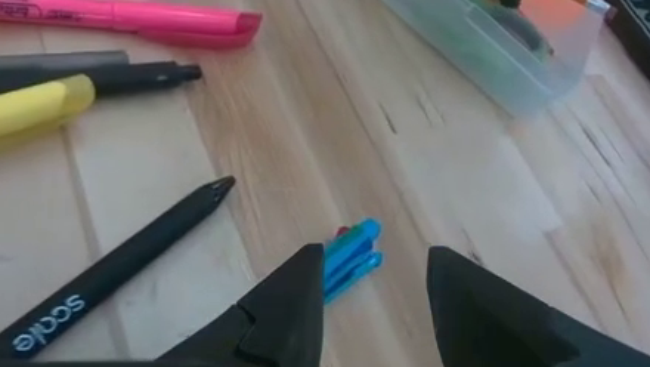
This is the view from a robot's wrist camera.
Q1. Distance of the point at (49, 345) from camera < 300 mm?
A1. Yes

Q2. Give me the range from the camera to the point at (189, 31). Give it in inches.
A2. 7.8 in

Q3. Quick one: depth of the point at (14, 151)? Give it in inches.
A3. 5.9 in

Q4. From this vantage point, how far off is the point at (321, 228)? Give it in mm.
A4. 187 mm

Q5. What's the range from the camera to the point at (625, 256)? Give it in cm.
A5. 26.7 cm

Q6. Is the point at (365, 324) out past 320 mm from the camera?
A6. No

